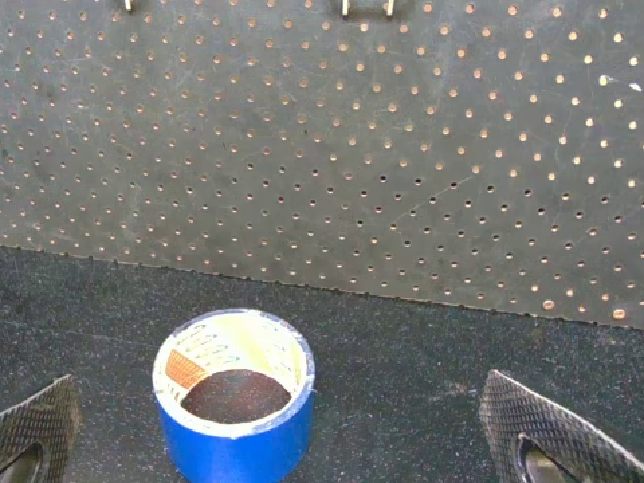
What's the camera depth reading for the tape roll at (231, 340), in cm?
27.0 cm

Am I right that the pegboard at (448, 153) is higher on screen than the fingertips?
yes

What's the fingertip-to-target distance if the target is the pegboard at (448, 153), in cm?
25.6 cm

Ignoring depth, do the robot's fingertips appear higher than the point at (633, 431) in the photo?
yes

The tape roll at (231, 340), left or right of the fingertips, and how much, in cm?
left 4.0 cm

